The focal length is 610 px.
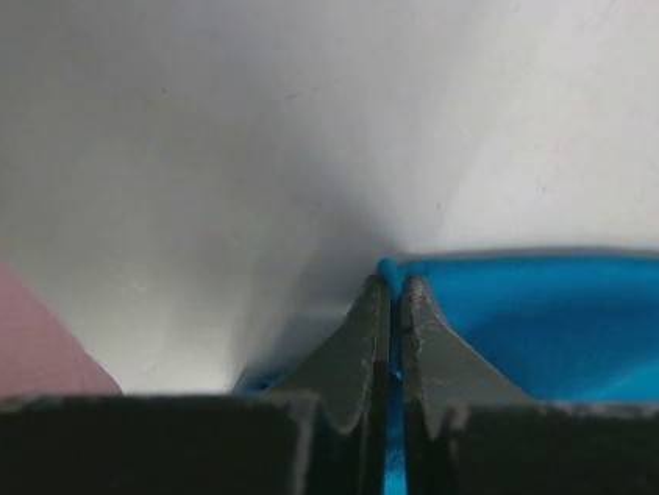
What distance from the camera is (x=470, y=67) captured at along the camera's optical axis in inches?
4.76

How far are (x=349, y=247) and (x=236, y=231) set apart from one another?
26 millimetres

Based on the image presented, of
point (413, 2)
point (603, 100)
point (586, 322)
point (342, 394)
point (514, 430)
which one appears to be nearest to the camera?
point (514, 430)

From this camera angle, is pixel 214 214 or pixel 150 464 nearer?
pixel 150 464

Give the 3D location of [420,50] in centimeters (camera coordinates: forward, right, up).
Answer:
(11.7, 1.8, 3.9)

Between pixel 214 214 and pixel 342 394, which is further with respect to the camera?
pixel 214 214

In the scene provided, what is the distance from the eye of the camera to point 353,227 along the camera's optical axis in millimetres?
136

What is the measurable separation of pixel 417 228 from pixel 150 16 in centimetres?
7.1

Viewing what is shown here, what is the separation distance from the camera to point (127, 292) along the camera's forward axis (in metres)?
0.132

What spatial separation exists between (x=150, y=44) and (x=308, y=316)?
0.229ft

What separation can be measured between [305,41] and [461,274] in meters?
0.068

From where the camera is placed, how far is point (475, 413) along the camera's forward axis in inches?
1.32

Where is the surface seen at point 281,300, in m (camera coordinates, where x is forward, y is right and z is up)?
(0.142, -0.011, -0.012)

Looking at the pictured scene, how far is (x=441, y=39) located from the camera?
0.383ft

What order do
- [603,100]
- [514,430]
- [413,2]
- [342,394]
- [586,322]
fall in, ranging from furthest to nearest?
[586,322]
[603,100]
[413,2]
[342,394]
[514,430]

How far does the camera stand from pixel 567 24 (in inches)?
4.74

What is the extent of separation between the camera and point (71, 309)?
13.2 cm

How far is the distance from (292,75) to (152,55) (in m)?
0.025

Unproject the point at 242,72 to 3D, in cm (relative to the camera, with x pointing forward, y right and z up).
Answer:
(11.2, -1.6, 3.2)

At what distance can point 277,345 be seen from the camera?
0.149 meters

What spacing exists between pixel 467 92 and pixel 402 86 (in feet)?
0.049

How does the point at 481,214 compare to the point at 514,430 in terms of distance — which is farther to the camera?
the point at 481,214

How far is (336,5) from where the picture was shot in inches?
4.30
